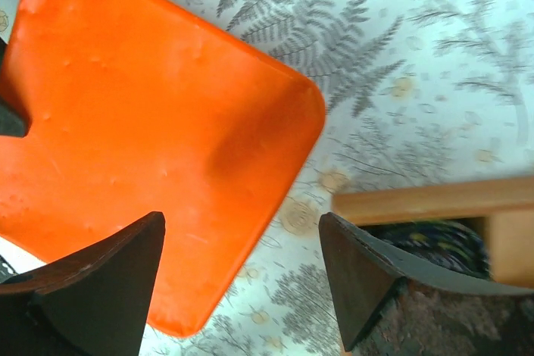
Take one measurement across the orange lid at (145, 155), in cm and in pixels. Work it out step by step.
Actual size: about 18.5 cm
Opposite edges: (1, 75), (267, 223)
Size in the image = sqrt((267 - 1)^2 + (223 - 75)^2) = 304 px
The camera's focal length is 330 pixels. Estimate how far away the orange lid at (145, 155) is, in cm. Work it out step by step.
Depth = focal length * actual size / size in the image = 330 * 18.5 / 304 = 20.1 cm
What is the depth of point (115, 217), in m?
0.209
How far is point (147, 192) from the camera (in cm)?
20.4
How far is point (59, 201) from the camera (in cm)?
21.1
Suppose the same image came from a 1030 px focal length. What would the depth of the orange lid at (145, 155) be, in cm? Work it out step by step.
Depth = focal length * actual size / size in the image = 1030 * 18.5 / 304 = 62.7 cm
